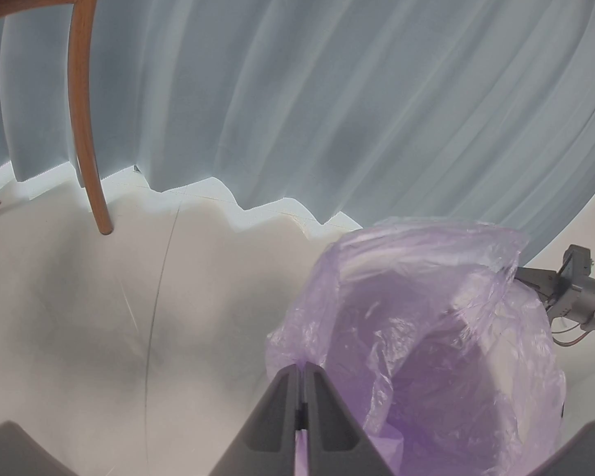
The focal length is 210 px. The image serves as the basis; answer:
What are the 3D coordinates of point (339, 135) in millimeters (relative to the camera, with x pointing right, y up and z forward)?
(91, 227, 445)

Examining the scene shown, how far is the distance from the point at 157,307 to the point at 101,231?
189mm

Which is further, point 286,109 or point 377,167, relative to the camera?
point 377,167

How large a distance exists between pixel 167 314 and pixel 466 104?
0.755 metres

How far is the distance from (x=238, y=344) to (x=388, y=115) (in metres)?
0.532

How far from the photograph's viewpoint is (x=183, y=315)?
0.979ft

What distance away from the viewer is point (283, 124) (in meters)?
0.365

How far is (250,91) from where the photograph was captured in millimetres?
356

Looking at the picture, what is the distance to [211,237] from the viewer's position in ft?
1.415

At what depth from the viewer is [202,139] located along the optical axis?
393 millimetres

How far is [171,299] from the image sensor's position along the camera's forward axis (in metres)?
0.306

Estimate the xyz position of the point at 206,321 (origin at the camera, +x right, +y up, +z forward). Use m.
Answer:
(-0.147, -0.133, 0.310)

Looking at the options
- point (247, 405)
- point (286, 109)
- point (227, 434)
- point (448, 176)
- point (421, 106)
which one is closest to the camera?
point (227, 434)

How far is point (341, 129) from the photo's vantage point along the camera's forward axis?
1.428 ft

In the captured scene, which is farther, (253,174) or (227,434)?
(253,174)

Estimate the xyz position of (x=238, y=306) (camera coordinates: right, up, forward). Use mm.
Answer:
(-106, -120, 356)

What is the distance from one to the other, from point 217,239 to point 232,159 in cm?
18.0

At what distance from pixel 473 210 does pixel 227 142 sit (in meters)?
0.793

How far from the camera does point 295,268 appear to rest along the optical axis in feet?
1.599

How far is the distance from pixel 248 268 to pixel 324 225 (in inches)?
11.91

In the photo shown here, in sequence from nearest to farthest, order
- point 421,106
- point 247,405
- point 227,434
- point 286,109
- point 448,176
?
1. point 227,434
2. point 247,405
3. point 286,109
4. point 421,106
5. point 448,176

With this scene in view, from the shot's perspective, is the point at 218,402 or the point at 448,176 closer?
the point at 218,402

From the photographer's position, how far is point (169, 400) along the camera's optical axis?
0.206 meters
